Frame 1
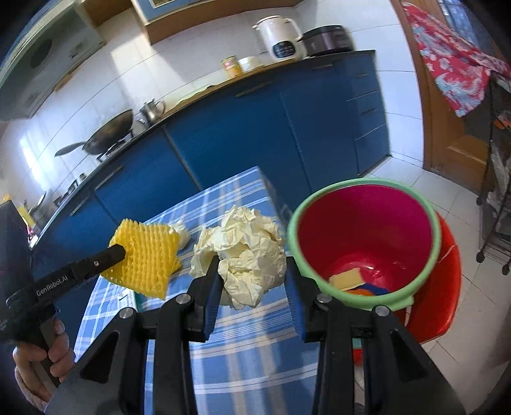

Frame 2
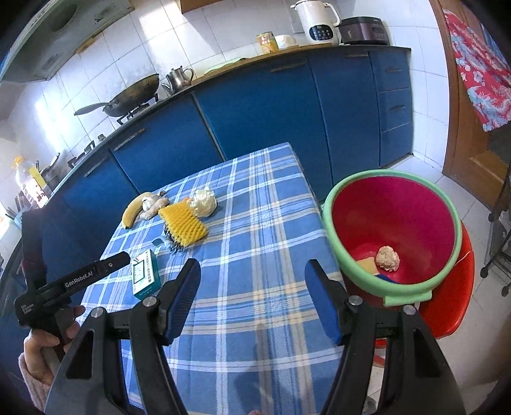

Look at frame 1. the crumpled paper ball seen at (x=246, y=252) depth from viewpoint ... 106 mm
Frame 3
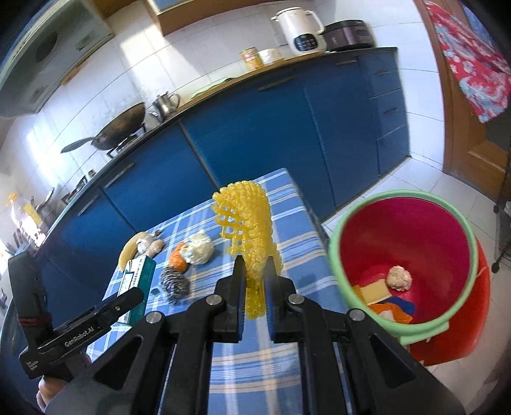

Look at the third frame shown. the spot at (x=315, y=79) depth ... 627 mm
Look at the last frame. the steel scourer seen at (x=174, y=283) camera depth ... 276 mm
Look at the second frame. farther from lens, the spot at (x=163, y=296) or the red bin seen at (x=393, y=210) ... the red bin seen at (x=393, y=210)
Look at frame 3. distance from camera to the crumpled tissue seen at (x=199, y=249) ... 311 mm
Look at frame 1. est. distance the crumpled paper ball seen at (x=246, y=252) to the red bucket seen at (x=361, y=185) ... 322 mm
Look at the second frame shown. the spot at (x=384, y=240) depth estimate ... 413 mm
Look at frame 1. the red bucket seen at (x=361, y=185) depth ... 337 mm
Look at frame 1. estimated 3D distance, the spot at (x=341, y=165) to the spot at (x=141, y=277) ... 1078 mm
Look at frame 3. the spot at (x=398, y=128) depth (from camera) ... 886 mm
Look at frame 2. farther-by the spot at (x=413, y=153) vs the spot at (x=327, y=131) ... 233 mm
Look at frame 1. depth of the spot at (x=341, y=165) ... 1000 mm
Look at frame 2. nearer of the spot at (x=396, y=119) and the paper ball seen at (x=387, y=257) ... the paper ball seen at (x=387, y=257)
